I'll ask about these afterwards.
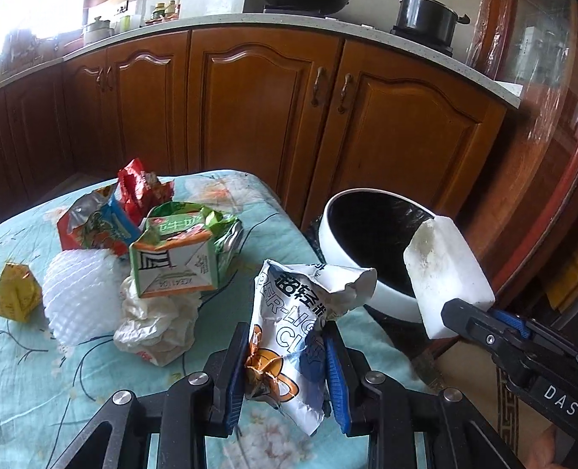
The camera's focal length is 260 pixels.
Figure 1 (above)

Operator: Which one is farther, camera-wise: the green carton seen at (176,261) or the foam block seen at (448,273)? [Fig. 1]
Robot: foam block
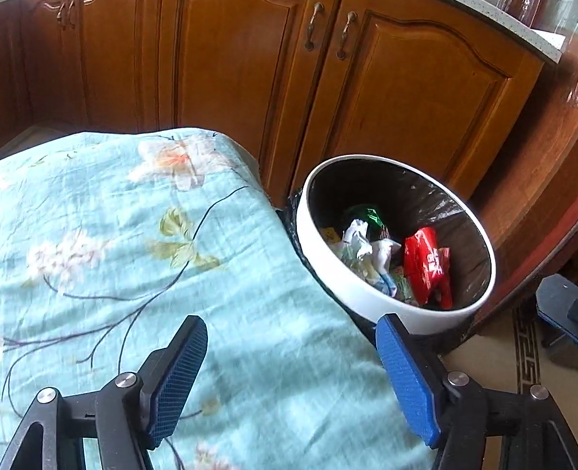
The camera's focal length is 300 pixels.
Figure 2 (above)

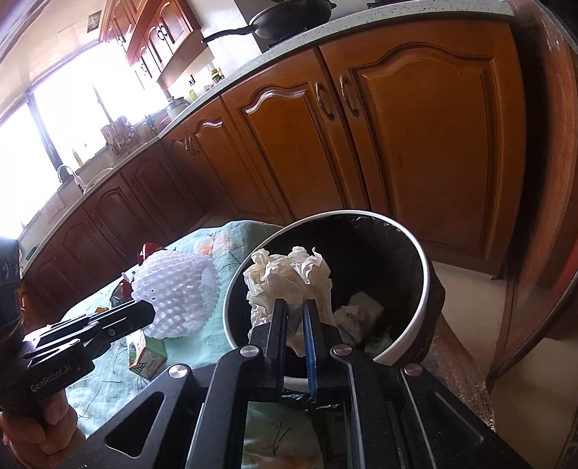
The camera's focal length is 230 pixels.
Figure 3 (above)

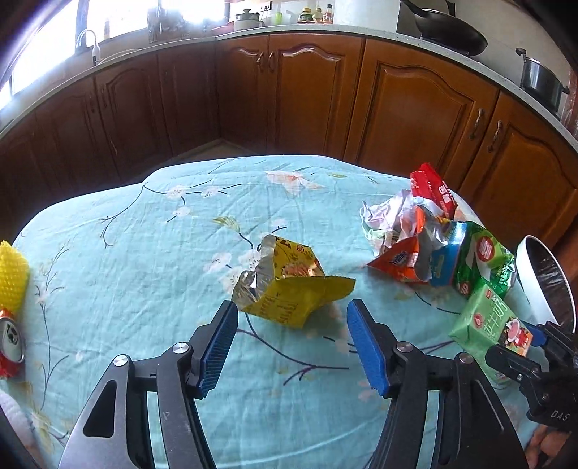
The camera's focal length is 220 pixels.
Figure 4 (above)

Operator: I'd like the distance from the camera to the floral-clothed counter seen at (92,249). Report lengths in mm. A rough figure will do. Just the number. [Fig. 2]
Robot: 199
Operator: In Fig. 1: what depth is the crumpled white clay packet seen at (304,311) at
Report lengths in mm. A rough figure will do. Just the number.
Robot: 102
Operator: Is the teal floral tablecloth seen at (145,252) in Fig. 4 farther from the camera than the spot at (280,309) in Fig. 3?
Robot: yes
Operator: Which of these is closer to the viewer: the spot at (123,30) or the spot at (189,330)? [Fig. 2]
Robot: spot at (189,330)
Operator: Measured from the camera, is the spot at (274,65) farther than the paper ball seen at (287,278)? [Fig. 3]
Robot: yes
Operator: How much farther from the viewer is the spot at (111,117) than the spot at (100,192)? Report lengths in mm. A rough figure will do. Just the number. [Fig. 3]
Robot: 317
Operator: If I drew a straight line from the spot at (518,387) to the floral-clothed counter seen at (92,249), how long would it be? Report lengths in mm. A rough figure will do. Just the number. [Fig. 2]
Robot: 1116
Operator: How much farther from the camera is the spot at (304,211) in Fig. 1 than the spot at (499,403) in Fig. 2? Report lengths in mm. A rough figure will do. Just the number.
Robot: 798
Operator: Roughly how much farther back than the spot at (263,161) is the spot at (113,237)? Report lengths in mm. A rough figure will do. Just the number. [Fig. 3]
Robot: 367
